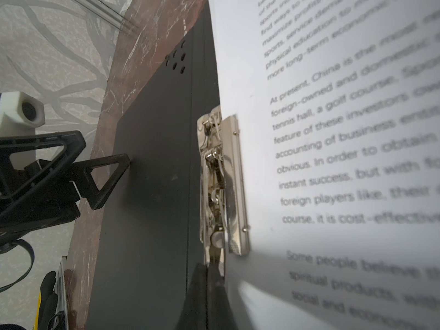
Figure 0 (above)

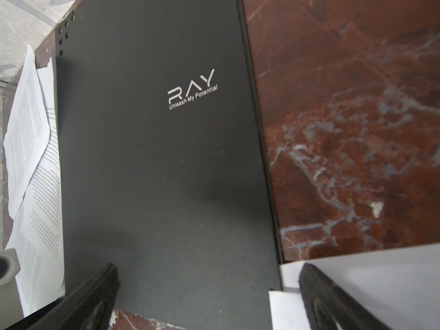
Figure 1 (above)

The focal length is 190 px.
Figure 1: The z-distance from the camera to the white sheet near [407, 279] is 81mm.
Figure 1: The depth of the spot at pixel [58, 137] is 259mm.
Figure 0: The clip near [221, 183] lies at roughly 104mm from the camera.
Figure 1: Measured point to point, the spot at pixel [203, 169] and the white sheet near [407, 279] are 108mm apart.
